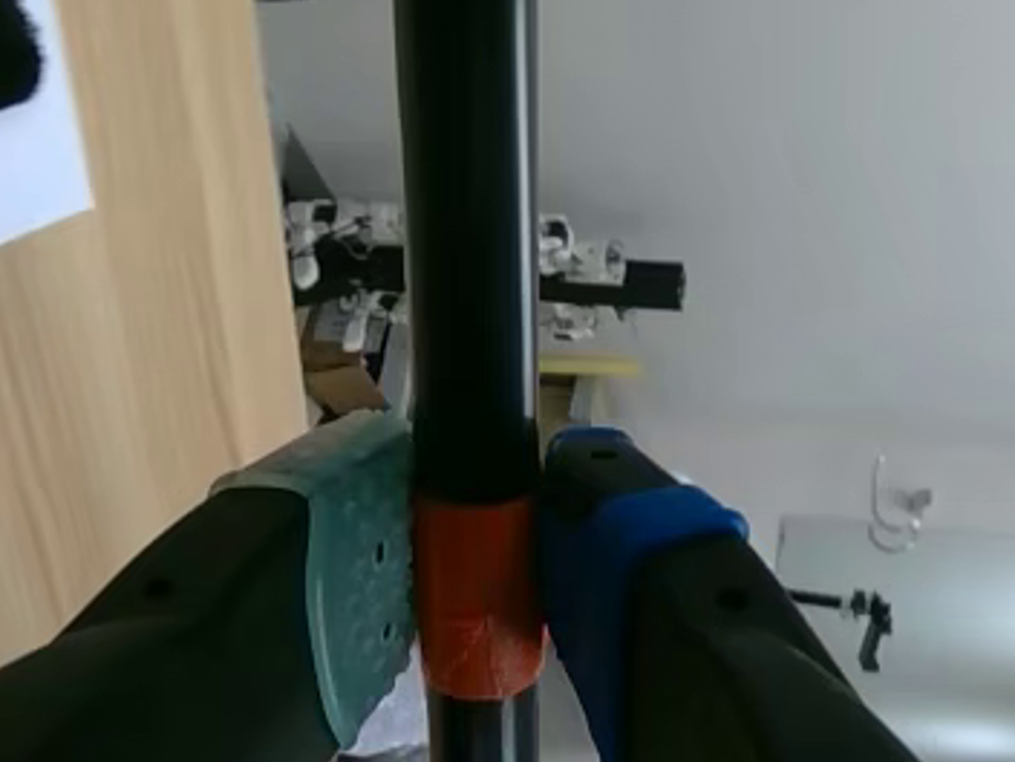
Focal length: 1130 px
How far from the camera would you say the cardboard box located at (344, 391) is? 234.0 centimetres
